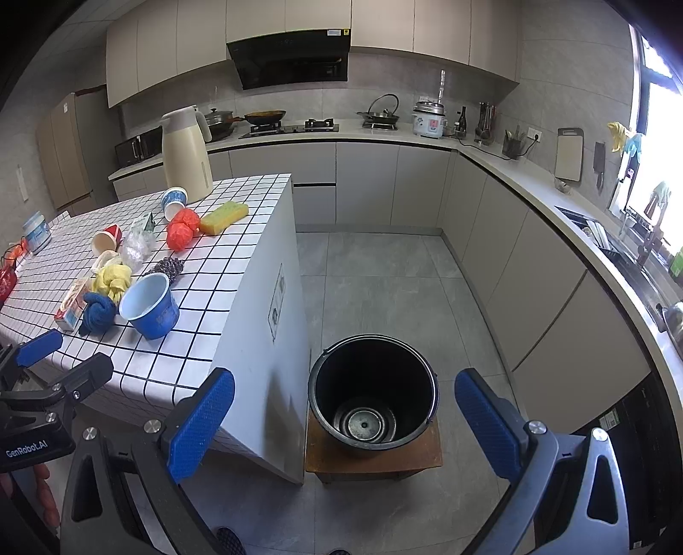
> Out of the spot at pixel <377, 101> and the spot at pixel <543, 140>, which is closer in? Answer in JSON.
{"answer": "spot at pixel <543, 140>"}
> the depth at the spot at pixel <466, 333> (centimetres)? Answer in JSON.
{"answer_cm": 137}
> Give the depth of the spot at pixel <561, 375> relative to the camera. In centimetres, please. Answer in JSON.
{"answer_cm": 73}
> Depth of the spot at pixel <251, 106> from the viewer (centimetres)? Answer in JSON.
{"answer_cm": 173}
> How far away from the viewer does the spot at pixel <480, 137> sit (centimetres)? Answer in JSON.
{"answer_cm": 175}
